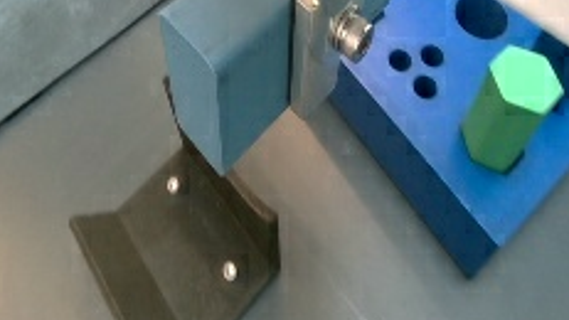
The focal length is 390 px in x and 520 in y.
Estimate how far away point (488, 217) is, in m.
0.249
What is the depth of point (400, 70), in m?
0.326
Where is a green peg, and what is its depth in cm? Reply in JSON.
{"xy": [518, 104], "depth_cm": 22.5}
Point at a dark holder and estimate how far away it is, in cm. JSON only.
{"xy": [181, 267], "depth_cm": 29.4}
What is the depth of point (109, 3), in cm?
40.7
